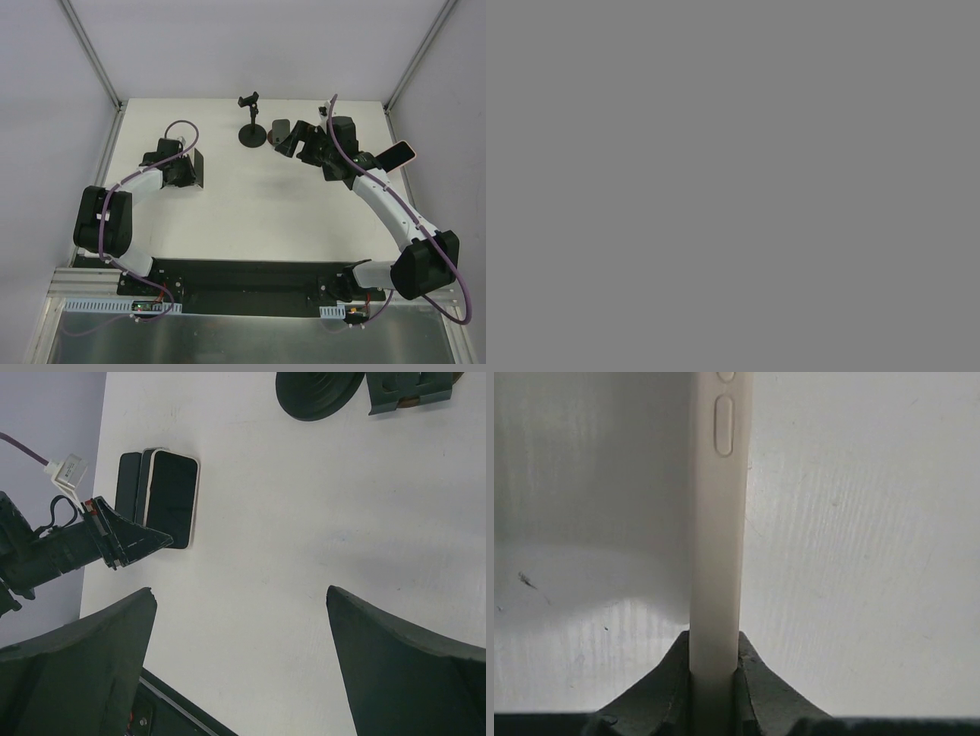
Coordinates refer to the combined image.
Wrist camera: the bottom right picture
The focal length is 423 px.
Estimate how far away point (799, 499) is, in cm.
18.4
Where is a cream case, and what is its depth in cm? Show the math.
Position in the image: (717, 488)
Edges: (691, 535), (743, 537)
Size in pixels = sqrt((743 - 691)^2 + (537 - 535)^2) = 52 px
Real size ≈ 1.1 cm
Depth = focal length * real size / size in pixels = 423 * 1.1 / 52 = 8.9 cm
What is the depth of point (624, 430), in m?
0.145
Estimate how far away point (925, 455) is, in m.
0.204
